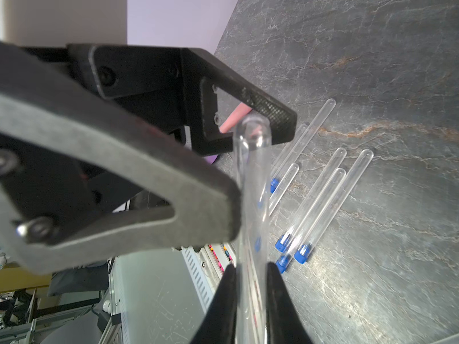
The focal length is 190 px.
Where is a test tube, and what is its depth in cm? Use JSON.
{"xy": [319, 227], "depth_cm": 25.7}
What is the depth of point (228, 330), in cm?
6.3
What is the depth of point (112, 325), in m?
0.620
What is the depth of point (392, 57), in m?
0.242
